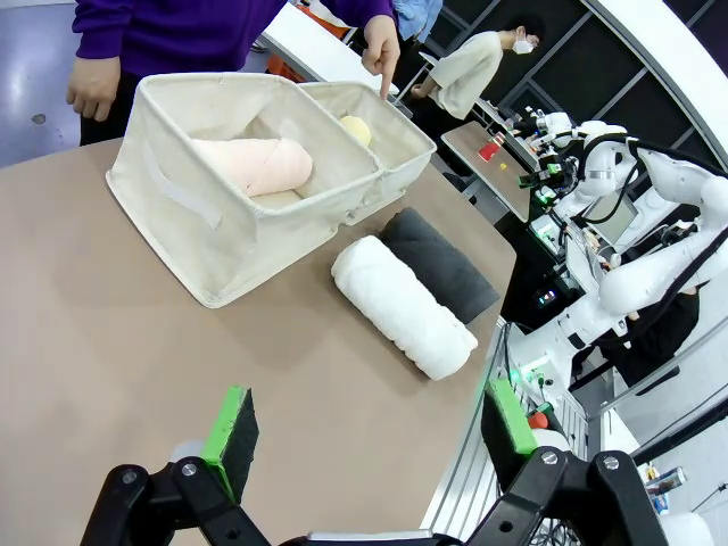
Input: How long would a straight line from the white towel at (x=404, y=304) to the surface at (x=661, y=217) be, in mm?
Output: 3943
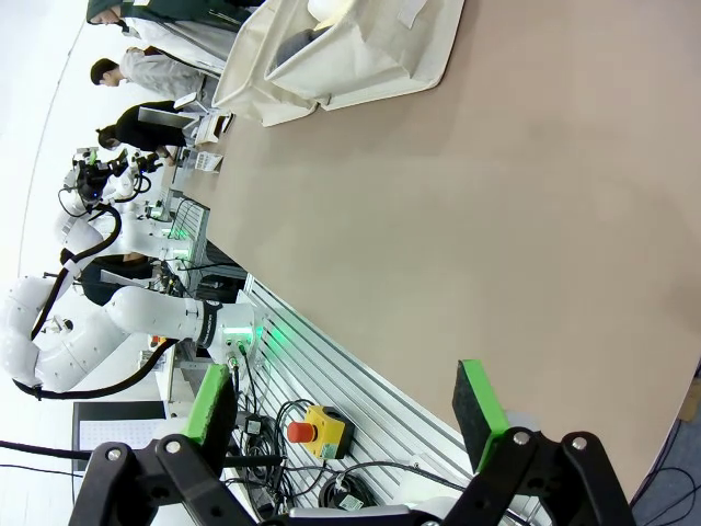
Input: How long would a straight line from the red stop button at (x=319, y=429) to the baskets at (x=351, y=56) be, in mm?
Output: 566
